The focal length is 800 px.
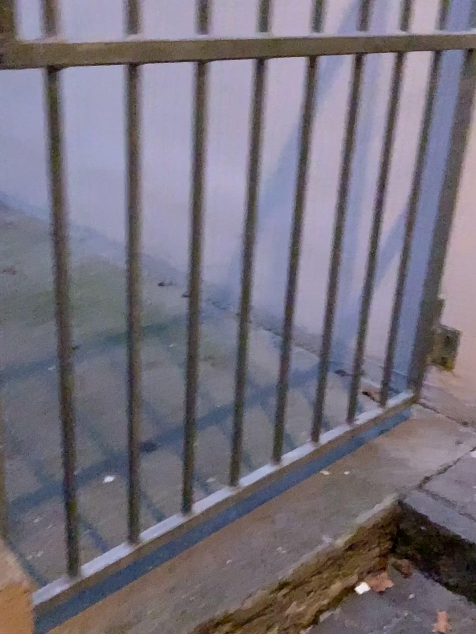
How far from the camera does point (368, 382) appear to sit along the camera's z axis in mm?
1983

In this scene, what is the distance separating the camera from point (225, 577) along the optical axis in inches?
56.8

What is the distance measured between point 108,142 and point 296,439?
4.39ft

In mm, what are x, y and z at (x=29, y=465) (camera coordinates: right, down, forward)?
(-436, 311, 1676)

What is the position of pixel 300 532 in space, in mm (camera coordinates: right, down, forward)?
(125, 431, 1589)

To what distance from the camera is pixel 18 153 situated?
9.60ft

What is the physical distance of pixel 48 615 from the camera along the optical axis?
4.28ft

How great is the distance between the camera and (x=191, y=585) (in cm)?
142

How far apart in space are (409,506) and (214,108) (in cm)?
109

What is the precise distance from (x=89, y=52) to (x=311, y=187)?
1016 millimetres

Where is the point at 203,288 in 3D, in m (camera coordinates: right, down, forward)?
(-0.08, -0.07, 1.91)

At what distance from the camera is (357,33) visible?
174 cm

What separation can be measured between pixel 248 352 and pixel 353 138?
57 cm

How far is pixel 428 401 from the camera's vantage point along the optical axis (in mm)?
2011

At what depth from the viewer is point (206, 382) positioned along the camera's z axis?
1.77 metres

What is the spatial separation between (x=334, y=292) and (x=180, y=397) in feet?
1.76

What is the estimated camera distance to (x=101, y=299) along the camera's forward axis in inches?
94.1

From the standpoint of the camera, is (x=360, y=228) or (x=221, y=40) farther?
(x=360, y=228)

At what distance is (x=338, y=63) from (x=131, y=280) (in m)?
1.17
